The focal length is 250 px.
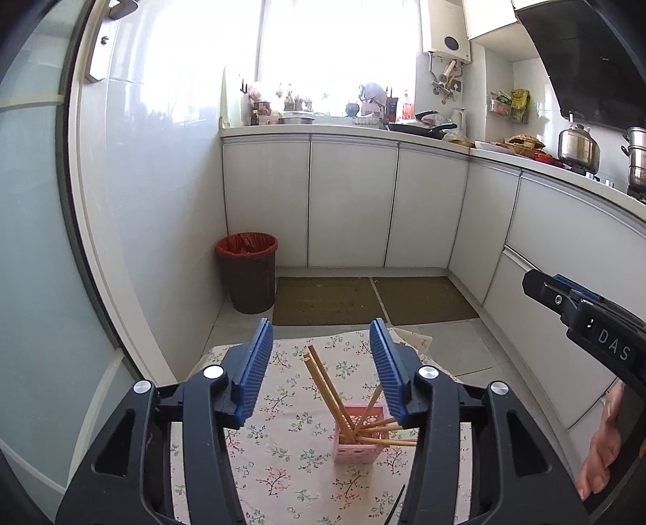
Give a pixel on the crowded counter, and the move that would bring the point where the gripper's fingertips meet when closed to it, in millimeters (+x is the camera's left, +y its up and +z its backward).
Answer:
(347,132), offset (-103, 601, -831)

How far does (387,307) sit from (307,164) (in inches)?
29.38

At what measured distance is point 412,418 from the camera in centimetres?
6.2

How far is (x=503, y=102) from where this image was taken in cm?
96.5

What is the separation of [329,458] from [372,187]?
1.045 meters

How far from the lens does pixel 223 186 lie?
3.442 feet

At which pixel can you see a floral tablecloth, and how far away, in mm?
(282, 452), 330 mm

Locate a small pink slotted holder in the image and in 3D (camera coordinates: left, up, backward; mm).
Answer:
[359, 449], at (-51, -257, -274)

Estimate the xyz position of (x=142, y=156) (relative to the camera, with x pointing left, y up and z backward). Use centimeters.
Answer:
(42.9, 25.5, -43.3)

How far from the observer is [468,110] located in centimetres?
125.3

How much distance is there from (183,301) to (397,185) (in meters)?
1.011

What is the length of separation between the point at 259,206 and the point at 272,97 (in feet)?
2.762

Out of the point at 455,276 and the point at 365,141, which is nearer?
the point at 365,141

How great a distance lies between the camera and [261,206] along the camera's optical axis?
1109 millimetres

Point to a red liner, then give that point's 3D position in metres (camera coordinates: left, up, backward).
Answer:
(248, 245), at (0.344, 0.087, -1.102)

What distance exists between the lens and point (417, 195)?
1.116m

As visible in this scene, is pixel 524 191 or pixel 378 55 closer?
pixel 524 191

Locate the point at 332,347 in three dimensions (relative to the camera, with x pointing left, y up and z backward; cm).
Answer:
(-2.2, -19.0, -55.2)

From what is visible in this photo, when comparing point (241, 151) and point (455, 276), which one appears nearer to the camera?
point (241, 151)

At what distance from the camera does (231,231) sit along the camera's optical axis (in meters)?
1.158

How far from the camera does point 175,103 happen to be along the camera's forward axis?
515 mm

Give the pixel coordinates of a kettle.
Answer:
[578,144]
